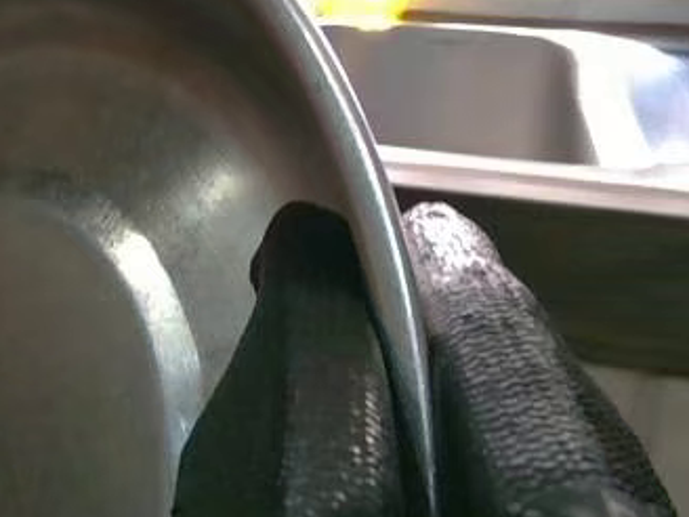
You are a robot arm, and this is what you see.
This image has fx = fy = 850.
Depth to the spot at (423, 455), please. The range from the camera to the spot at (423, 455) is 70 millimetres.
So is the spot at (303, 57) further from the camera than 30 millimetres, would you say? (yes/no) yes
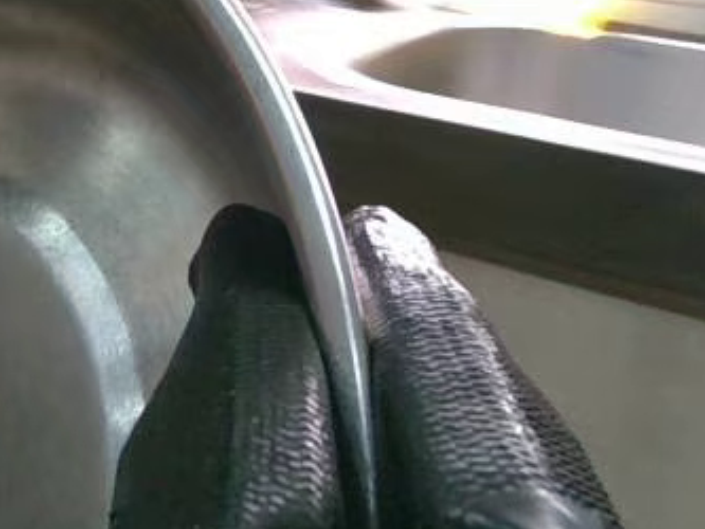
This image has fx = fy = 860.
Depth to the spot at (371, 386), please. The range from the camera to the spot at (371, 386) is 72 millimetres.
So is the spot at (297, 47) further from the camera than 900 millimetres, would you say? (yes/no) no
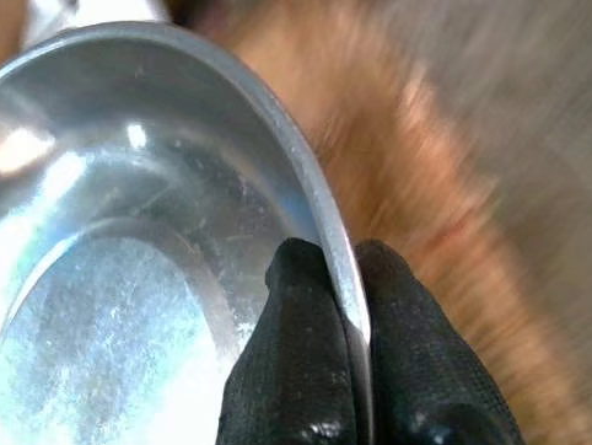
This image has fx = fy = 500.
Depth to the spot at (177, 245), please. The range from the camera to the spot at (177, 245) is 140 millimetres.
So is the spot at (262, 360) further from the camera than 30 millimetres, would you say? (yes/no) yes
